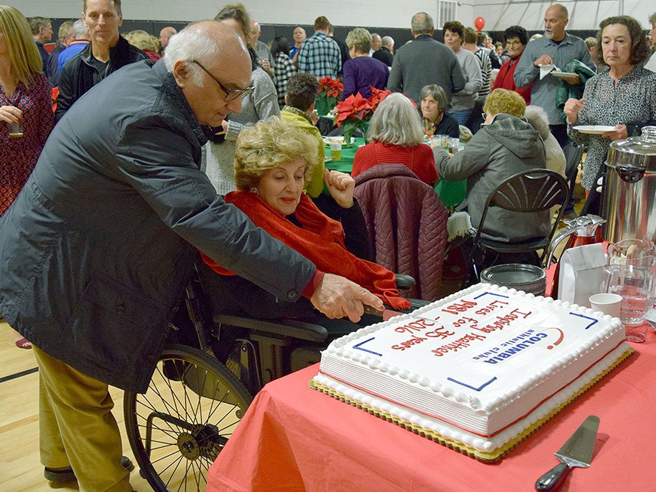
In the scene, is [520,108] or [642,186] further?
[520,108]

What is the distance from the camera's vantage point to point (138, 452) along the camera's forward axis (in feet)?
6.62

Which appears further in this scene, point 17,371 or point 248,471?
point 17,371

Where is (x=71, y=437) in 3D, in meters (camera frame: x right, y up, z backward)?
(-0.75, -0.56, -1.93)

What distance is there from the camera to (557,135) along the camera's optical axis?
5.68 metres

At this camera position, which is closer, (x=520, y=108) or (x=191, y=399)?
(x=191, y=399)

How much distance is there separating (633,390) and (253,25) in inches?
207

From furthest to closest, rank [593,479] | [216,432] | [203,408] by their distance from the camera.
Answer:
1. [203,408]
2. [216,432]
3. [593,479]

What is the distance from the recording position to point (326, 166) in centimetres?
402

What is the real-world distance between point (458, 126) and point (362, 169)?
5.99 feet

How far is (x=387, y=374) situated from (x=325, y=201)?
1.53 metres

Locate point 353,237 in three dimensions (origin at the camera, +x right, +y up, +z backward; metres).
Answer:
(0.09, 0.03, -2.32)

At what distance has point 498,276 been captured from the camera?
5.86 ft

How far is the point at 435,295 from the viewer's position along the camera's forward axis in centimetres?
343

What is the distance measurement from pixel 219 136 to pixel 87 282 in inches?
65.1

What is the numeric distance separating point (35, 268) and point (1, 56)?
2.08 meters

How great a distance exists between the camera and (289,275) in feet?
4.90

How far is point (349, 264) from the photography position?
6.81 feet

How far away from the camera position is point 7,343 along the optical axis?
344 cm

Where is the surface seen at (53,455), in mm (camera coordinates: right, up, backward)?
(-927, -708, -2218)

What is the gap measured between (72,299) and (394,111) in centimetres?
213

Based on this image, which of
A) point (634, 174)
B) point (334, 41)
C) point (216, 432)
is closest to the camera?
point (634, 174)

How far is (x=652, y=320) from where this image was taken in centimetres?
140
